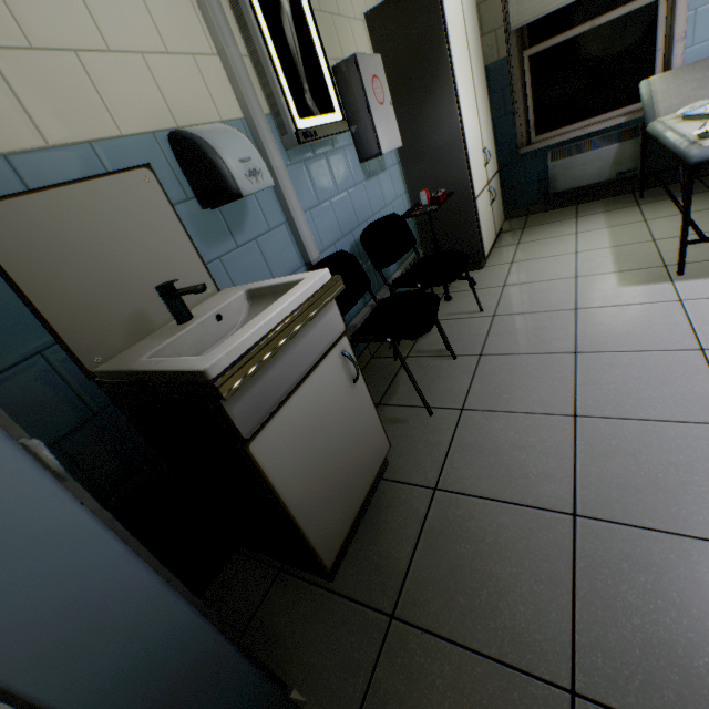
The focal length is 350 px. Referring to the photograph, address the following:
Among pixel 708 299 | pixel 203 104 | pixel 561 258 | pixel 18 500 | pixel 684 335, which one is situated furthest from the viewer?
pixel 561 258

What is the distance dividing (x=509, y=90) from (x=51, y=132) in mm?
4227

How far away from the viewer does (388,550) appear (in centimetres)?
134

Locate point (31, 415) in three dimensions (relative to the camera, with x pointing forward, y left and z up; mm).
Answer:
(1029, 938, -179)

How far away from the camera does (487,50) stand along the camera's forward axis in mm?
3621

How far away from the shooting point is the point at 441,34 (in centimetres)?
251

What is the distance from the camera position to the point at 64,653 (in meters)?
0.54

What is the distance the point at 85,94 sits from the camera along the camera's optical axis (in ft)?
3.82

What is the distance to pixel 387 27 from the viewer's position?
2.62 metres

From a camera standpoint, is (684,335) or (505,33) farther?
(505,33)

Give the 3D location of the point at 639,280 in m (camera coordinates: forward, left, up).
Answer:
(2.30, -1.85, 0.48)

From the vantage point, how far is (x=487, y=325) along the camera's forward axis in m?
2.47

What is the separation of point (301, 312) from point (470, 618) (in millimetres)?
1056

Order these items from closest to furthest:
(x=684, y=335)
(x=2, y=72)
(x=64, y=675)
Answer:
1. (x=64, y=675)
2. (x=2, y=72)
3. (x=684, y=335)

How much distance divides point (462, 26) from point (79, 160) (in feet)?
10.2

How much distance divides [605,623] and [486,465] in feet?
2.02

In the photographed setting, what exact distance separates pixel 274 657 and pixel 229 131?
6.39 ft

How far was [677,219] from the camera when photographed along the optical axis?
9.37 feet

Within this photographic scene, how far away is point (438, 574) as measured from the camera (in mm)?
1213

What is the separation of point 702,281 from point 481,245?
5.08 ft

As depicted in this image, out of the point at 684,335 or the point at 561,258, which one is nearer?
the point at 684,335

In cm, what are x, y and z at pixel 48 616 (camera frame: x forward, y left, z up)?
(53, 46, -39)
